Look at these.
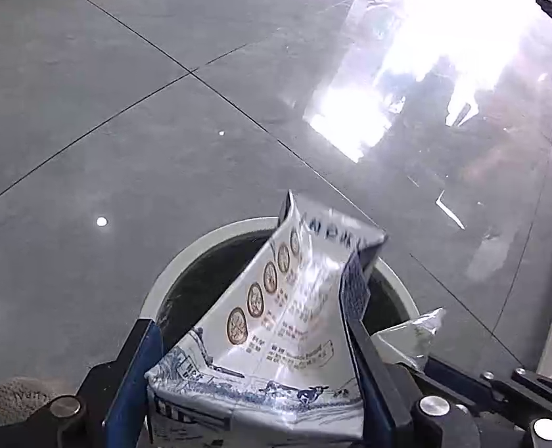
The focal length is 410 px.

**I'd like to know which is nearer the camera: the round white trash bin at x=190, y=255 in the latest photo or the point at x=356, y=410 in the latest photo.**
point at x=356, y=410 in the latest photo

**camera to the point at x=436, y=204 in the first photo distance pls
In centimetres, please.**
79.3

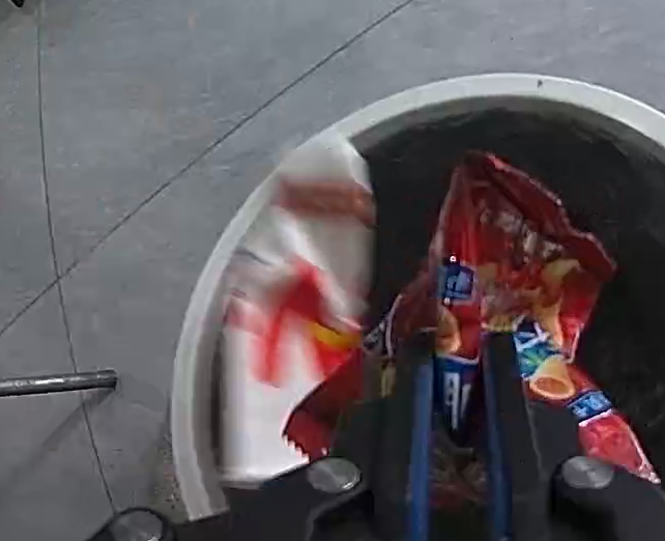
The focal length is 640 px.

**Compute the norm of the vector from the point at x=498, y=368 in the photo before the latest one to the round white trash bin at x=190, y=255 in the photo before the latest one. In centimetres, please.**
64.4

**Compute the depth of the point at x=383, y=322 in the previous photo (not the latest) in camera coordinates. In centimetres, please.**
36.5

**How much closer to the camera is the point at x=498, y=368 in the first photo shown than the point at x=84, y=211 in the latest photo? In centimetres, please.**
15.6

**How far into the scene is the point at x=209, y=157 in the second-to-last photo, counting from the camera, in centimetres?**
69.6

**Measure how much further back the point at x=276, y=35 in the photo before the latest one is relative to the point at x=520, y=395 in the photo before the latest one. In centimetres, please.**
75.7

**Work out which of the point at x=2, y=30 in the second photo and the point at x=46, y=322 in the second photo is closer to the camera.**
point at x=46, y=322 in the second photo

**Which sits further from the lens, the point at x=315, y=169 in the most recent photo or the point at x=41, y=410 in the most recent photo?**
point at x=41, y=410 in the most recent photo

